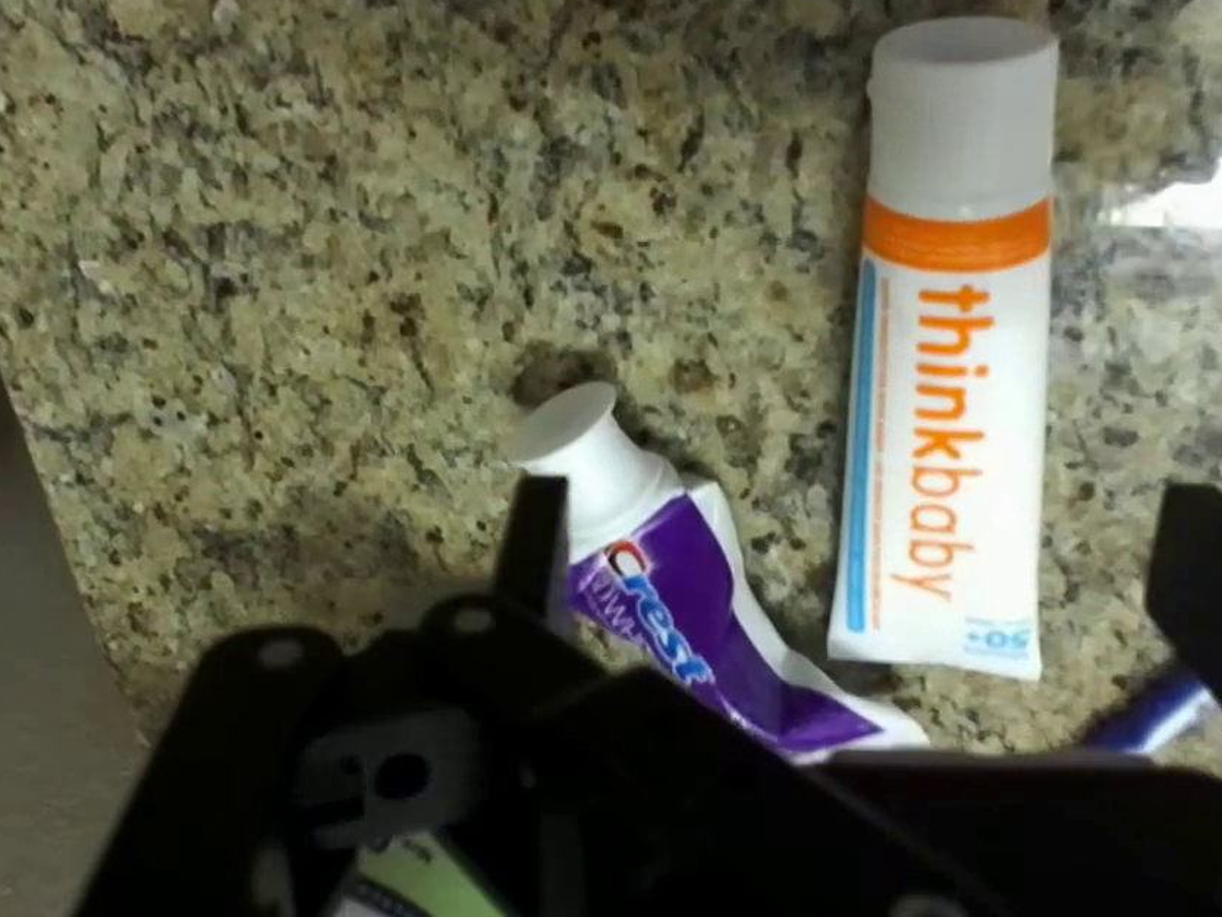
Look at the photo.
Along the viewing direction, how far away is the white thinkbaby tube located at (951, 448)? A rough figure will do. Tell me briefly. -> Approximately 9 inches.
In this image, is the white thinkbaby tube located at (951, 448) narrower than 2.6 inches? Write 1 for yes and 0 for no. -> 1
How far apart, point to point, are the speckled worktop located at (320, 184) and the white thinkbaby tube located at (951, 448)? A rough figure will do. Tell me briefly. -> My estimate is 7 inches.
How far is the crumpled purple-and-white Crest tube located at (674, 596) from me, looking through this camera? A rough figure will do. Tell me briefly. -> Approximately 10 inches.
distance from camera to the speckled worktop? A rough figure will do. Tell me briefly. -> I'd estimate 11 inches.
